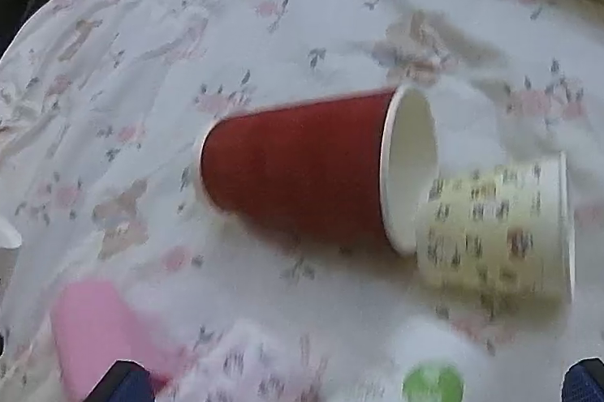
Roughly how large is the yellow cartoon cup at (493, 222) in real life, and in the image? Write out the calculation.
Actual size ≈ 6.0 cm
Endpoints: (492, 167), (495, 299)
Size in the image = √((495 − 492)² + (299 − 167)²) = 132 px
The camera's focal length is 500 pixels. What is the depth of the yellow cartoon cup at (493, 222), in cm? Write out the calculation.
Distance = focal length × actual size / size in the image = 500 × 6.0 / 132 = 22.7 cm
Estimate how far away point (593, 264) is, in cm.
23.5
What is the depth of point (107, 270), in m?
0.323
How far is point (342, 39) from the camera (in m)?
0.373
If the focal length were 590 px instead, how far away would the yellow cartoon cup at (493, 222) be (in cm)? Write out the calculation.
Distance = focal length × actual size / size in the image = 590 × 6.0 / 132 = 26.8 cm
